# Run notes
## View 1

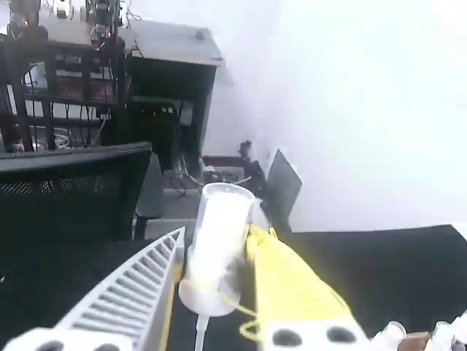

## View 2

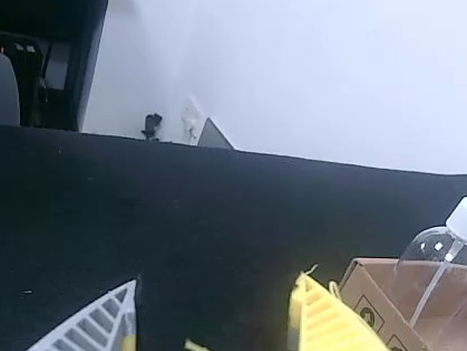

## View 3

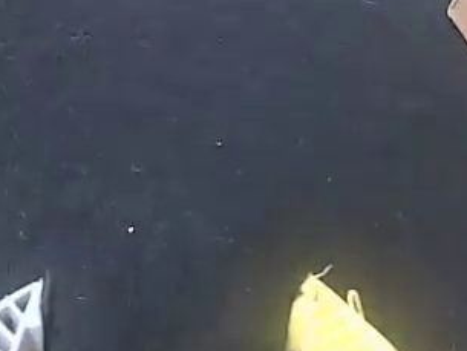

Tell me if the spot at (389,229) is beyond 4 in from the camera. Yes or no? yes
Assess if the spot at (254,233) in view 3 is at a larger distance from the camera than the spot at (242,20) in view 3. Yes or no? no
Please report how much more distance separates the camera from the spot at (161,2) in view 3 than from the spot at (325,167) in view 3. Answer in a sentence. With the spot at (325,167) in view 3 set to zero depth, the spot at (161,2) in view 3 sits at 1.7 in.
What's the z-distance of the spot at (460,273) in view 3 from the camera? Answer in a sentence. The range from the camera to the spot at (460,273) in view 3 is 9.4 in.
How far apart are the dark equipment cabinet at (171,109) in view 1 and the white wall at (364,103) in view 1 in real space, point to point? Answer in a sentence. From the dark equipment cabinet at (171,109) in view 1 to the white wall at (364,103) in view 1 it is 49.7 in.
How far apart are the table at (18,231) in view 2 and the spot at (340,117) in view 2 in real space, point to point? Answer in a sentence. The distance from the table at (18,231) in view 2 to the spot at (340,117) in view 2 is 35.2 in.
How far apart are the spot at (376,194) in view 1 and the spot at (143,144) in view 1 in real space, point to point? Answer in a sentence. Taking depth into account, the spot at (376,194) in view 1 and the spot at (143,144) in view 1 are 33.3 in apart.
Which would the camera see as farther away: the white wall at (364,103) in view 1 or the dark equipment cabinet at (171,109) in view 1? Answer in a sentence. Comparing the dark equipment cabinet at (171,109) in view 1 and the white wall at (364,103) in view 1, the more distant object is the dark equipment cabinet.
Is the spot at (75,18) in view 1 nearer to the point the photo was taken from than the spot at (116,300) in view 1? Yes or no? no
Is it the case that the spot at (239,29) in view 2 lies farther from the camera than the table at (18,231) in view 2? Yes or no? yes
